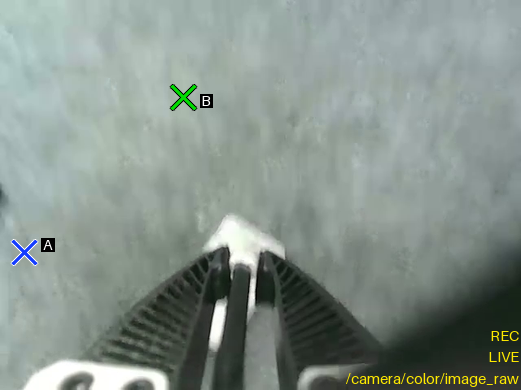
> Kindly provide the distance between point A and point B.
roughly 4 inches
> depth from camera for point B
roughly 7 inches
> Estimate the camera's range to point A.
roughly 7 inches
